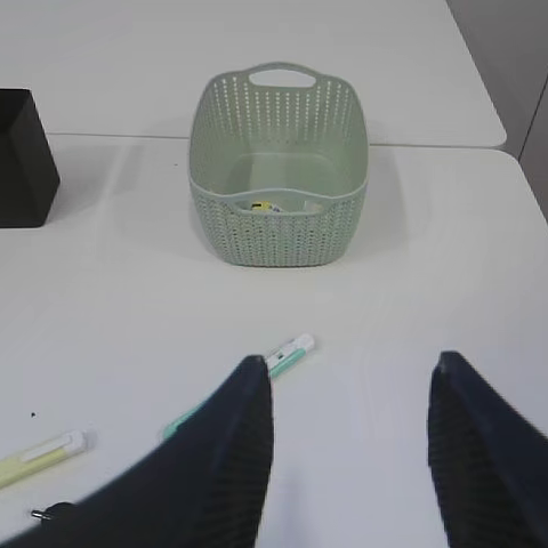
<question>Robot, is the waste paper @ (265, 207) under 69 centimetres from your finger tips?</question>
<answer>Yes.</answer>
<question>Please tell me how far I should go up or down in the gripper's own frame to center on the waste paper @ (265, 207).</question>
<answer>Down by 7.5 centimetres.</answer>
